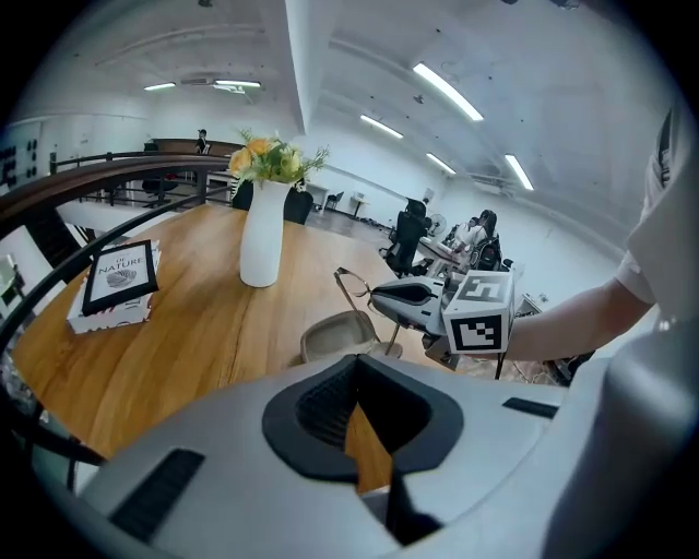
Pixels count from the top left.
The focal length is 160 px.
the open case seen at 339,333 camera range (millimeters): 308
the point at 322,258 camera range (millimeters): 630
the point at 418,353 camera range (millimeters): 370
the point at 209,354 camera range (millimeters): 196
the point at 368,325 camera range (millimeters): 328
